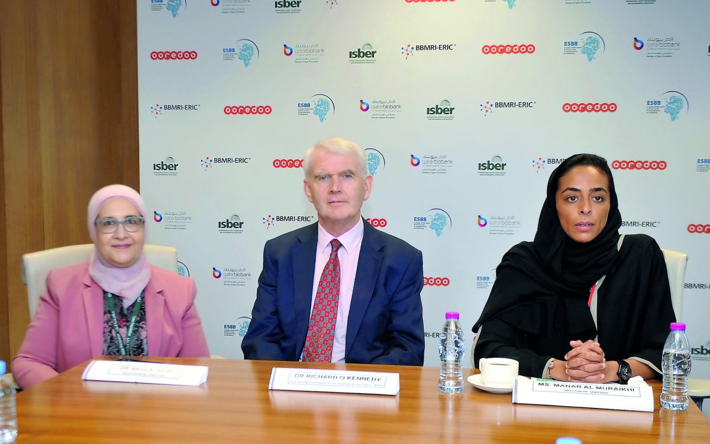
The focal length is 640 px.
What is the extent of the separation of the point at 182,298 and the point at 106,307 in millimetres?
283

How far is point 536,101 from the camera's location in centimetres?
438

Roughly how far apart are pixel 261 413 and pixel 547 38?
3583mm

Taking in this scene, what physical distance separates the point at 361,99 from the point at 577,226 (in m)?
2.42

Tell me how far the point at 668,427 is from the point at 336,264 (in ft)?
4.67

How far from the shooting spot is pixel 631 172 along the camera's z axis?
434 cm

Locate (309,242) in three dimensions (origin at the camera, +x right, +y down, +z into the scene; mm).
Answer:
(-193, 86, 2725)

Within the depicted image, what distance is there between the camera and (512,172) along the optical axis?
4.43 meters

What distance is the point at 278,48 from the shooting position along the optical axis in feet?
15.2

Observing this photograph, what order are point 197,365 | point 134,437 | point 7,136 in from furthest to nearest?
point 7,136, point 197,365, point 134,437

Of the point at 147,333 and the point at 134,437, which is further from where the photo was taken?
the point at 147,333

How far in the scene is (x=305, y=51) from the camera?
4.60 m

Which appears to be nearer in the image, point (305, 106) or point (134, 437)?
point (134, 437)

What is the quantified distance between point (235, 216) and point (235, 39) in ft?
4.25

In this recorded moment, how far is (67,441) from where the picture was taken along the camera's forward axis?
4.78ft

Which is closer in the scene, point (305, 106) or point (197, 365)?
point (197, 365)

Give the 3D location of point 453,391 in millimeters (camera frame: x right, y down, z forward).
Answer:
(280, 480, 1812)

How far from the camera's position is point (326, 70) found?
4.58 meters

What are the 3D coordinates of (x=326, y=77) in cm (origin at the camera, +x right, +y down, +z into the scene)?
(-20, -104, 458)

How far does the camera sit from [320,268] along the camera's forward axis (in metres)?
2.71

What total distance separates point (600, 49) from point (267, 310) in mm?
3045

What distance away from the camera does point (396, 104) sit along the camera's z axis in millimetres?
4508

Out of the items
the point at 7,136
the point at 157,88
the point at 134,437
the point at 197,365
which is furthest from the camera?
the point at 157,88
